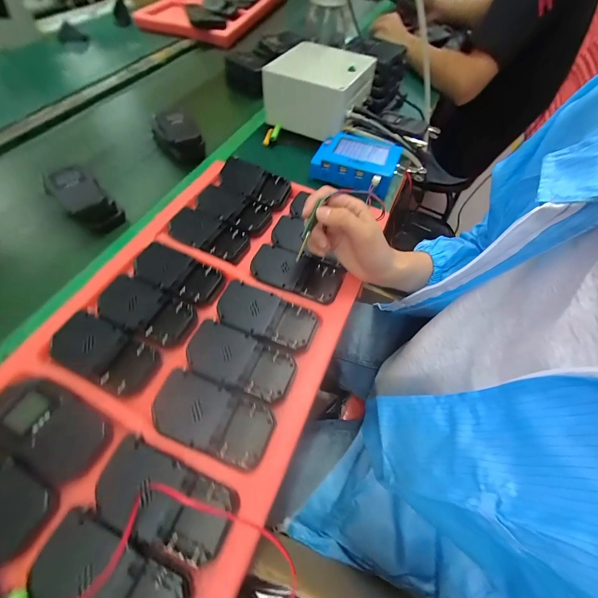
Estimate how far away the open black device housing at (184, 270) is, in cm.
35.7
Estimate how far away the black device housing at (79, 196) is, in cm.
42.4
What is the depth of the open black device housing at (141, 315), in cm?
33.0
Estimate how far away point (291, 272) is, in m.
0.350
